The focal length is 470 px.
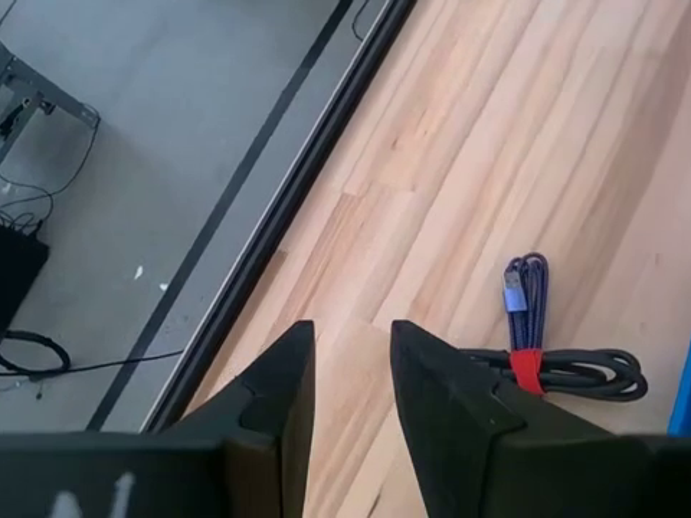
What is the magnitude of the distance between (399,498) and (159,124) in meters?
2.232

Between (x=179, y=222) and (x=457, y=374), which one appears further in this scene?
(x=179, y=222)

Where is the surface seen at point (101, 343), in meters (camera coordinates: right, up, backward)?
(-0.961, -0.331, -1.762)

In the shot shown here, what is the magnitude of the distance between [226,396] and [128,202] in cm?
221.8

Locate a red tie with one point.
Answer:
[526, 371]

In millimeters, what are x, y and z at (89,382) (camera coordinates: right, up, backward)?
(-978, -471, -1707)

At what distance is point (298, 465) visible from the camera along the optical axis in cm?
7.9

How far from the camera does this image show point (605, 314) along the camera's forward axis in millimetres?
330

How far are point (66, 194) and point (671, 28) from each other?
100.10 inches

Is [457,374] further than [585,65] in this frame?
No

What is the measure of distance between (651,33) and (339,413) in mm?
400

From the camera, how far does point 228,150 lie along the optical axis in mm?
1899

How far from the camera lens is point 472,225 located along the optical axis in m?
0.395

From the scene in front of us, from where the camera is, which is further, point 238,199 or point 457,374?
point 238,199

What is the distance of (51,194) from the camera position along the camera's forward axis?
2.354 m

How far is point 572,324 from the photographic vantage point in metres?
0.335

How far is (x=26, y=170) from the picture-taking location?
8.382 feet

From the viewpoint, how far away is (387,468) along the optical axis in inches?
13.66
